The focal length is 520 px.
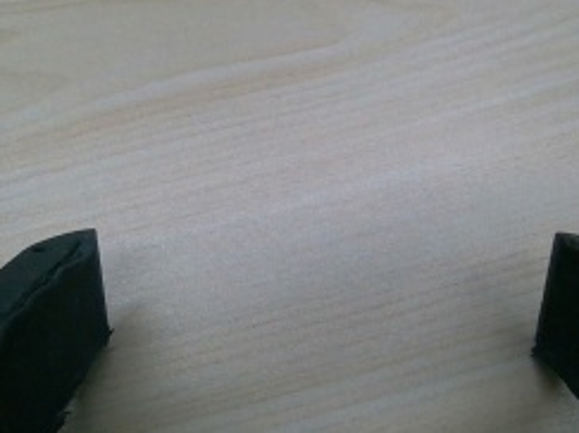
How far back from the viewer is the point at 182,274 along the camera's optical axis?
0.107 meters

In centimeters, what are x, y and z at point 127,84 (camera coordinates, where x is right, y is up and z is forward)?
(-4.1, 3.4, 13.2)

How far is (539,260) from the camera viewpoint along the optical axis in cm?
11.0

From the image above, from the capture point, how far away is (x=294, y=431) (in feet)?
0.303

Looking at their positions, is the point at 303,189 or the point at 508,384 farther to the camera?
the point at 303,189

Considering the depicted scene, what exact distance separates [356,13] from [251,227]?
0.239ft

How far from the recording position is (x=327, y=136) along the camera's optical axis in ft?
0.408

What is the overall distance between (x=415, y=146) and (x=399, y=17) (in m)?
0.044

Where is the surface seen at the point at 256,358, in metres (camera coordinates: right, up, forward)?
(-0.006, -0.027, 0.099)

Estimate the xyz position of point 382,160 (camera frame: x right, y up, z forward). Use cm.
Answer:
(2.1, 1.3, 12.1)

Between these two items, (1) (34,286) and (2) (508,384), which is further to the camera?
(2) (508,384)

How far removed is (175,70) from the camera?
134mm

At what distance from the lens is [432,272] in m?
0.108

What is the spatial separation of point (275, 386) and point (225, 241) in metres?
0.032

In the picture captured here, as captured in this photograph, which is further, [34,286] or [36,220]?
[36,220]

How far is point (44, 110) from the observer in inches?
5.02

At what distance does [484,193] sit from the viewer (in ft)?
0.386

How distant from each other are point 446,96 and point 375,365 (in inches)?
2.79

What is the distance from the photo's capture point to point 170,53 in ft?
0.450

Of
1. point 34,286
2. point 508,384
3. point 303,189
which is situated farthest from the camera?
point 303,189

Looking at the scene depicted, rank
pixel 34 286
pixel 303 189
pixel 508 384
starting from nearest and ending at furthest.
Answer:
pixel 34 286 < pixel 508 384 < pixel 303 189

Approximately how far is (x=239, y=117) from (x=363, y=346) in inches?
2.45

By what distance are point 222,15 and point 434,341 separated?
10.3 cm
